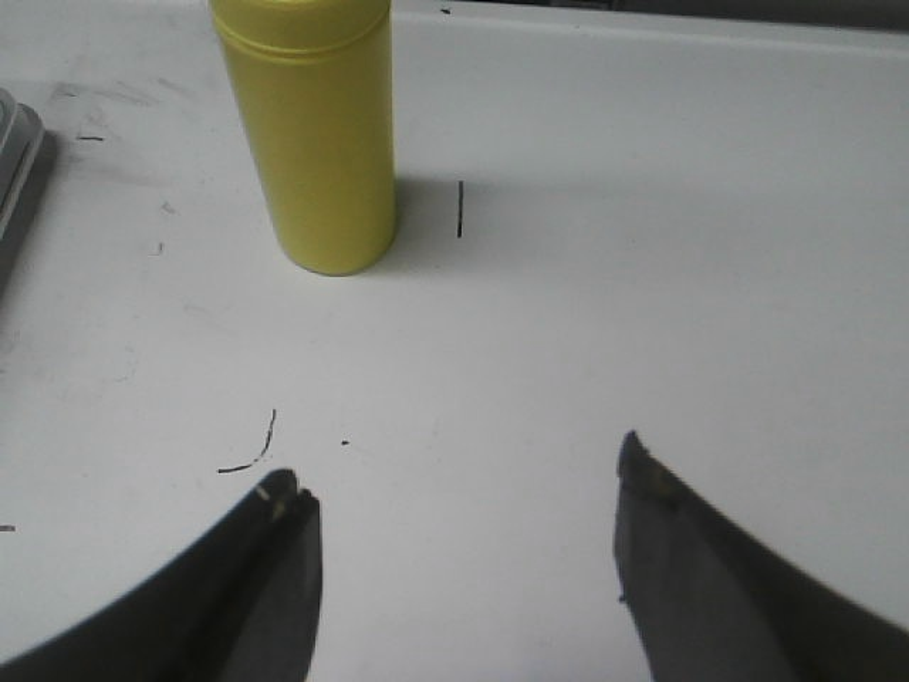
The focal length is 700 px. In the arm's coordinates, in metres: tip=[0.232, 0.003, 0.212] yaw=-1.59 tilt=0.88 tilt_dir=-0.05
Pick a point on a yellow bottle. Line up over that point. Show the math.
Yellow bottle: at (307, 60)
Where the gripper would land: (451, 641)
Offset right in the image ~ -0.048 m
Offset up in the image ~ 0.163 m
Image right, in the arm's axes = (cos(yaw), sin(yaw)) = (cos(-1.59), sin(-1.59)) = (-0.019, -1.000)
Image up, in the arm's axes = (-sin(yaw), cos(yaw)) = (1.000, -0.019)
Move = offset right * image right + offset up * image up = -0.048 * (-0.019, -1.000) + 0.163 * (1.000, -0.019) = (0.164, 0.045) m
Goal = tip + move = (0.232, 0.003) + (0.164, 0.045) = (0.396, 0.048) m
Length of the move = sqrt(0.164**2 + 0.045**2) = 0.170 m
Lined up to begin with (within 0.02 m)? 0.170 >= 0.02, so no
